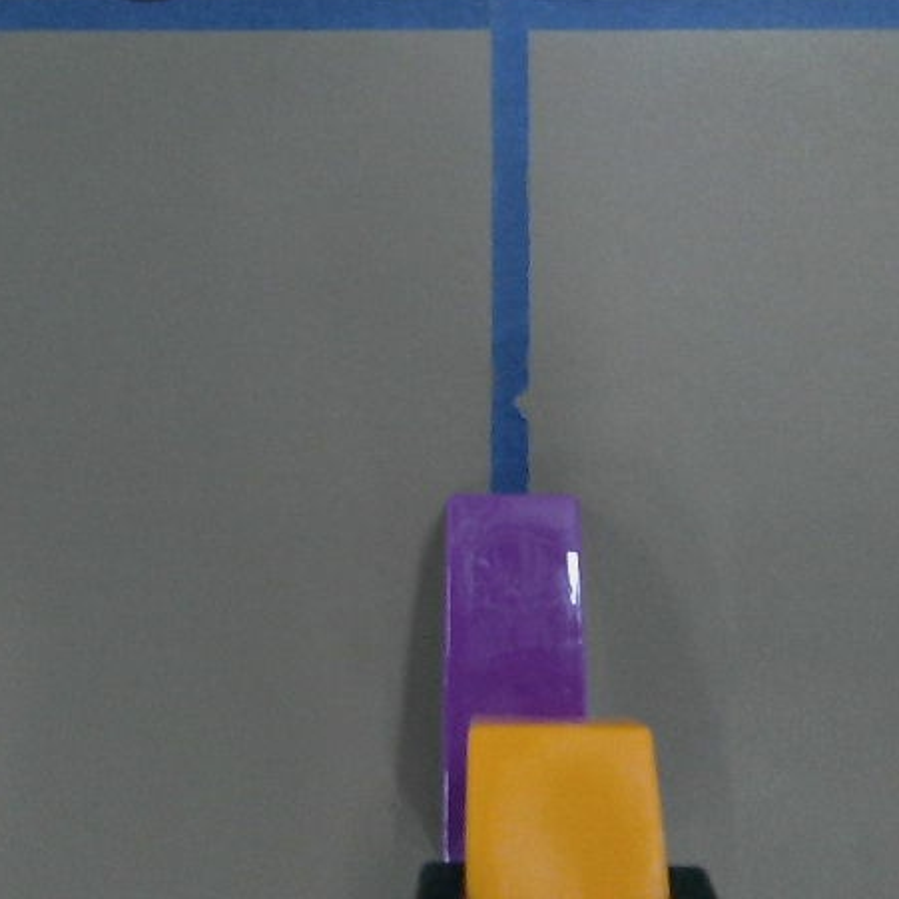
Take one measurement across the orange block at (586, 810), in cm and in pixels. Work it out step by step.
Real span ≈ 3.2 cm
Opposite edges: (467, 810), (660, 810)
Span in the image = 660 − 467 = 193 px
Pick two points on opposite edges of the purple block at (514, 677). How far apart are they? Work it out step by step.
Real span ≈ 3.0 cm
Opposite edges: (444, 677), (584, 678)
Span in the image = √((584 − 444)² + (678 − 677)²) = 140 px
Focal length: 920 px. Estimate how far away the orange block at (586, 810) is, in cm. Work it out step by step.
Distance from the camera = focal length × real span ÷ span in the image = 920 × 3.2 ÷ 193 = 15.3 cm
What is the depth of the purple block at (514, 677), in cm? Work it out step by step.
Distance from the camera = focal length × real span ÷ span in the image = 920 × 3.0 ÷ 140 = 19.7 cm
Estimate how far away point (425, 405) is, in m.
0.235
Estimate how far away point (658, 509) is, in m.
0.234
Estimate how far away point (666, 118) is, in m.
0.241
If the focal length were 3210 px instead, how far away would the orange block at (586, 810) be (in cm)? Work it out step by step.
Distance from the camera = focal length × real span ÷ span in the image = 3210 × 3.2 ÷ 193 = 53.2 cm
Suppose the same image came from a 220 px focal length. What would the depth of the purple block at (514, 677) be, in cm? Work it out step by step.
Distance from the camera = focal length × real span ÷ span in the image = 220 × 3.0 ÷ 140 = 4.7 cm
